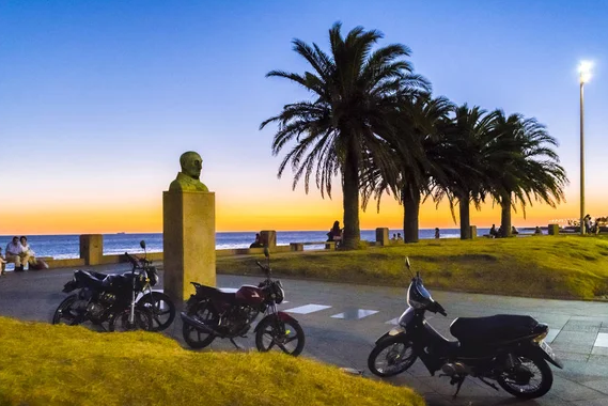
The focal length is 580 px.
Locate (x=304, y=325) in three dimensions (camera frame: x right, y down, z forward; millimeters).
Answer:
(-1, 1951, 9273)

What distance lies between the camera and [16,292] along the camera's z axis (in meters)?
12.8

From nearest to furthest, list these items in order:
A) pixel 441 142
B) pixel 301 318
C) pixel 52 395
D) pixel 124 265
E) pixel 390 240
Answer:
pixel 52 395, pixel 301 318, pixel 124 265, pixel 441 142, pixel 390 240

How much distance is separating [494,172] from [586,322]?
2344 cm

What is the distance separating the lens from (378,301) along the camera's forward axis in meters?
12.3

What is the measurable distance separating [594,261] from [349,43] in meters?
13.1

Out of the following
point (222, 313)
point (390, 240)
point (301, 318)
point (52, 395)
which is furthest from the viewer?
point (390, 240)

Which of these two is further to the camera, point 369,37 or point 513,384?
point 369,37

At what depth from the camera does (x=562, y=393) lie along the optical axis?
5.89m

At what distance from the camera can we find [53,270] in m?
19.2

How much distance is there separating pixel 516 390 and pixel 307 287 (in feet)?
29.8

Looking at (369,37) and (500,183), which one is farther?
(500,183)

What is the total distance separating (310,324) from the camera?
9.39m

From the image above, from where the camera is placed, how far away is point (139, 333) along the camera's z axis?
6.45 m

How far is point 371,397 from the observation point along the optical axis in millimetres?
4597

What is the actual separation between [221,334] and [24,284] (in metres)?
9.50

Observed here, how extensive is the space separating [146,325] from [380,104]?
17.1 m

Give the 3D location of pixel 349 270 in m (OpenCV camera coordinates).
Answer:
(1.37, 2.03, 17.37)

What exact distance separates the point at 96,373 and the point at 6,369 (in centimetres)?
67

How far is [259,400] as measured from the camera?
4.06 metres

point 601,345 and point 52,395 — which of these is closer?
point 52,395

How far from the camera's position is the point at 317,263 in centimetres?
1889

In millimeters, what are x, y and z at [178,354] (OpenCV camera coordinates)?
(-1082, 1309, 5021)
